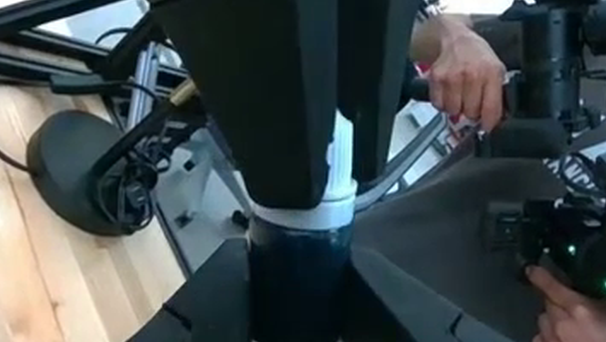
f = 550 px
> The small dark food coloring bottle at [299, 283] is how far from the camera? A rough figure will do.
about 9 centimeters
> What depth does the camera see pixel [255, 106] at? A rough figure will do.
about 8 centimeters
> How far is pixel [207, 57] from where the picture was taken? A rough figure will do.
about 8 centimeters
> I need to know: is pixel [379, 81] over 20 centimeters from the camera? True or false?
false
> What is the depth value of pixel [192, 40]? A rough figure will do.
about 8 centimeters
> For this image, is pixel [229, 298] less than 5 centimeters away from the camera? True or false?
false
